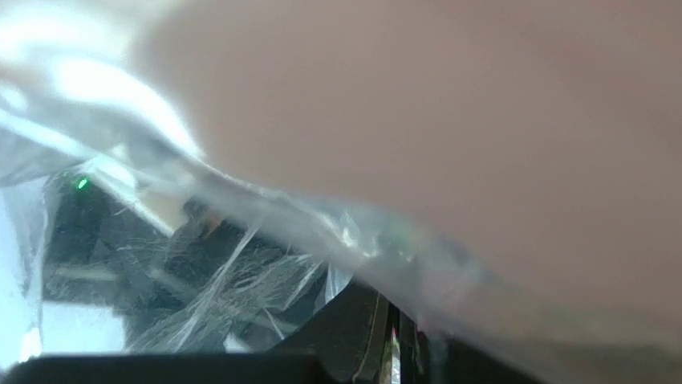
Input: Camera-wise, point column 366, row 296 or point column 475, row 359, which is closer?
Output: Point column 475, row 359
Input: Camera-wise, point column 383, row 317 or point column 181, row 356, which is closer?
Output: Point column 181, row 356
Input: distance camera point column 85, row 360
Output: 1.4 inches
